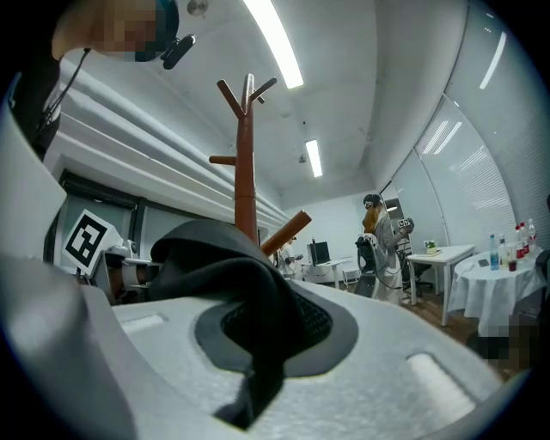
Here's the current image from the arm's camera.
Query: How far back from the lens is the point at (178, 127)? Reply in plain English.
Result: I'd say 1.35 m.
Query: How far away does the point at (339, 151) sit from the point where this was shot? Reply in plain English.
Result: I'd say 3.13 m.
Query: The coat rack at (247, 173) vs the point at (263, 122): is the first one nearer the camera?
Result: Yes
Query: distance camera the point at (369, 134)
Reply in plain English.
Result: Its depth is about 2.52 m.
